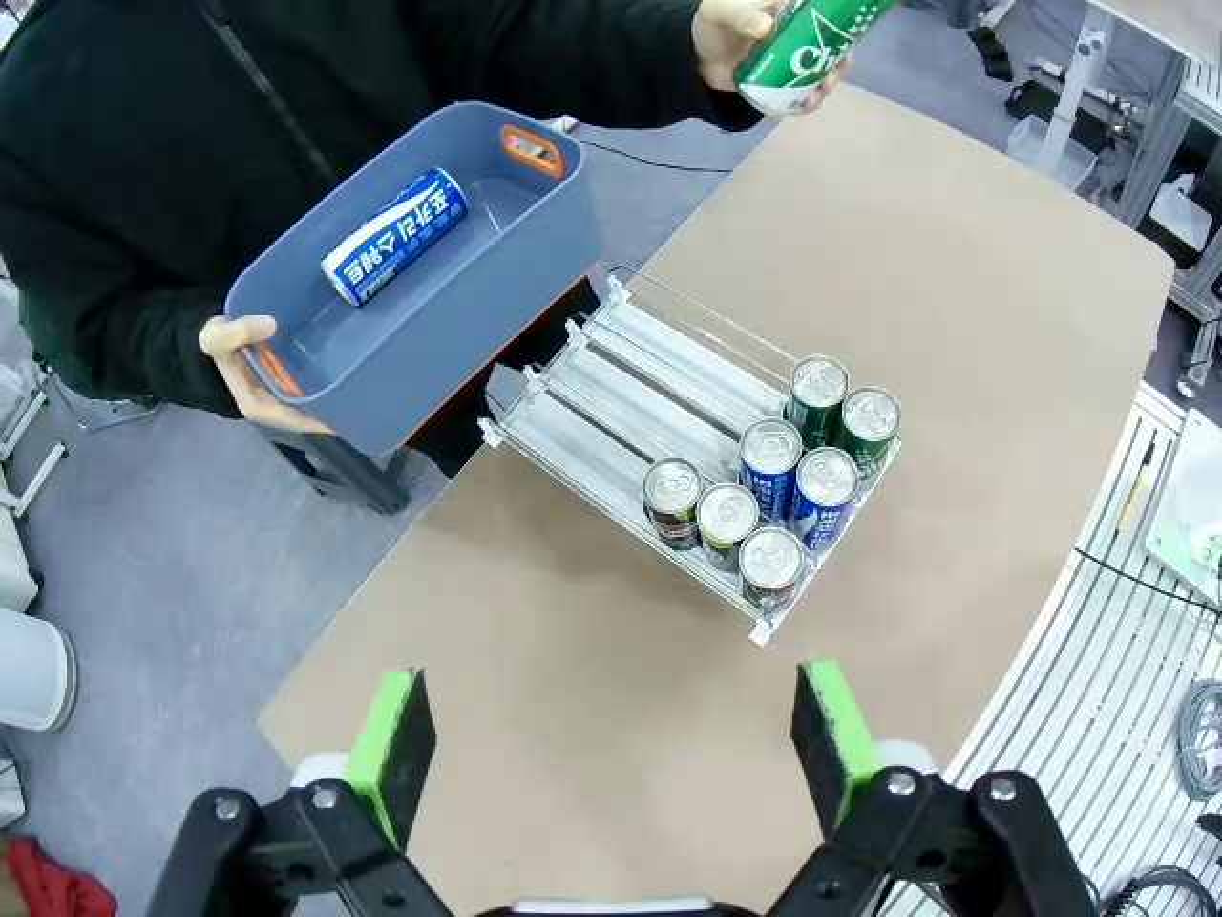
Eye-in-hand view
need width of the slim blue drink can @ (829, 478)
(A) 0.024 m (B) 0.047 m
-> (B)
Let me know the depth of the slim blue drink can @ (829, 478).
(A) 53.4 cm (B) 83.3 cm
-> (A)
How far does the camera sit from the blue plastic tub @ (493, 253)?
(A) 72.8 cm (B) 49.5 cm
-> (B)
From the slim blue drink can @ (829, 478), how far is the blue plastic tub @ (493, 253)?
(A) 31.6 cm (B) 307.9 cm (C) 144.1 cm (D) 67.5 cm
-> (A)
